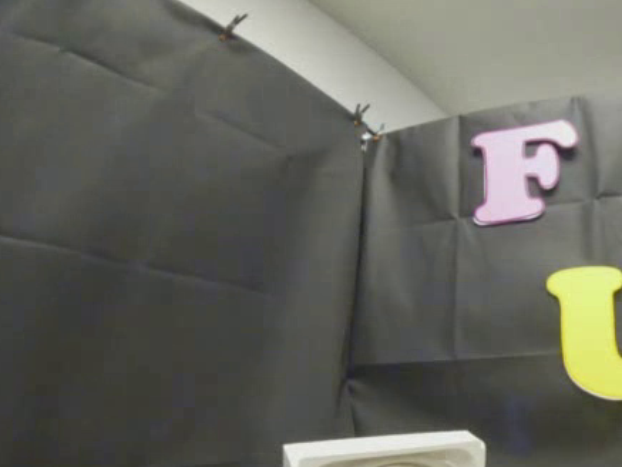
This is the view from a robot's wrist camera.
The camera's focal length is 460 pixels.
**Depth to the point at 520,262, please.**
around 87 centimetres

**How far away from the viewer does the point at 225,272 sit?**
around 92 centimetres

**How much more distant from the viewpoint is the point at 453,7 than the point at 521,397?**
around 163 centimetres

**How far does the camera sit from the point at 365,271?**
around 116 centimetres

